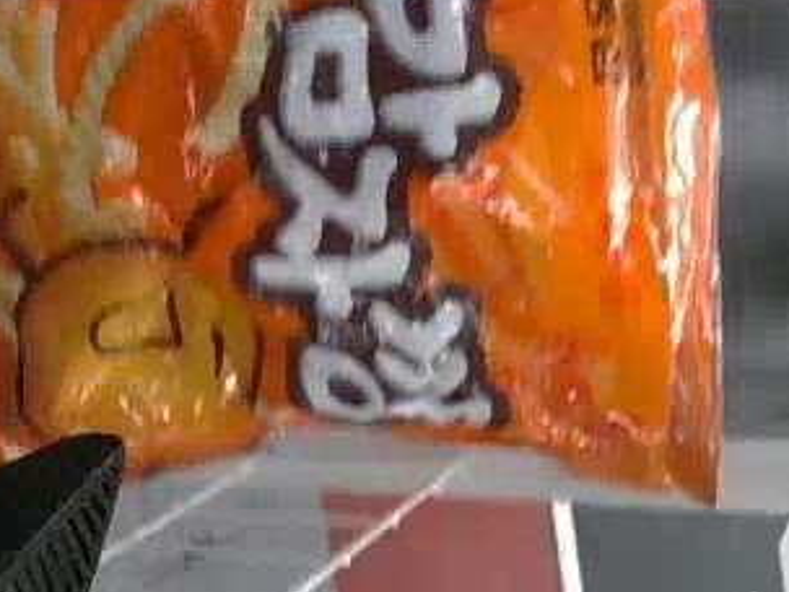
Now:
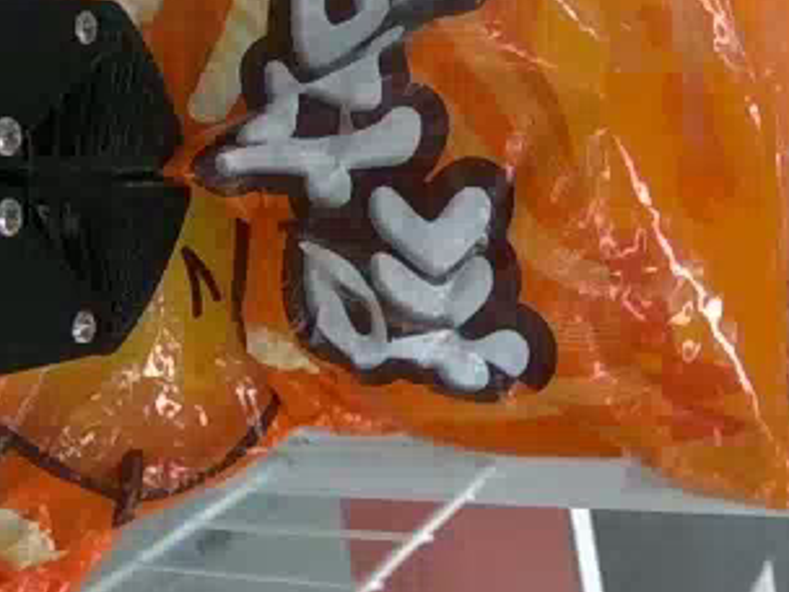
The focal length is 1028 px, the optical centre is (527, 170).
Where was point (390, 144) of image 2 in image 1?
moved
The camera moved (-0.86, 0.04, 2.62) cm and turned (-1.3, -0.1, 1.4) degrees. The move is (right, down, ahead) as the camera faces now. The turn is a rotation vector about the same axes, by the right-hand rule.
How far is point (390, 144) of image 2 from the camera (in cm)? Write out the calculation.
In image 1: it moved, so can't triangulate
Estimated depth: about 20.4 cm
